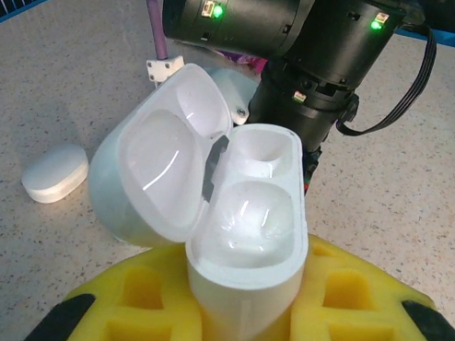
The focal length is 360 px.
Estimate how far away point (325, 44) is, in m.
0.184
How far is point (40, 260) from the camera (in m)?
0.282
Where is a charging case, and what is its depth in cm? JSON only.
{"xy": [247, 225], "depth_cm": 6.9}
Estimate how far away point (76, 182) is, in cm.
32.7
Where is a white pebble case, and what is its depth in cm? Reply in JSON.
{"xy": [55, 172], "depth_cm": 31.5}
